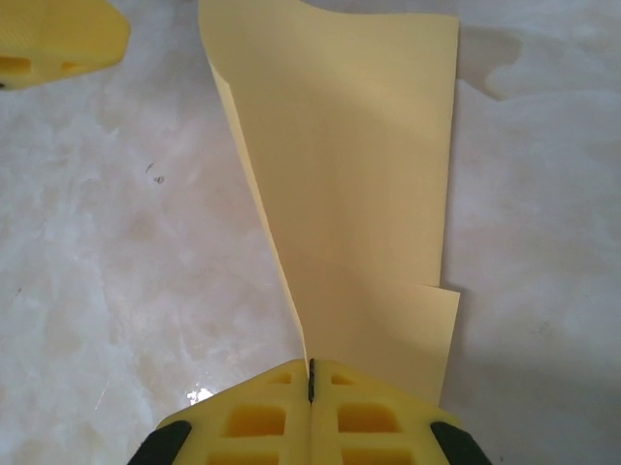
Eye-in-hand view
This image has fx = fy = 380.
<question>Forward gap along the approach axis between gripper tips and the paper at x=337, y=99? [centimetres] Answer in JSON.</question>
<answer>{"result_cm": 8.1}</answer>
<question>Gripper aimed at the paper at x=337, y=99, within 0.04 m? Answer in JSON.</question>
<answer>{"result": false}</answer>
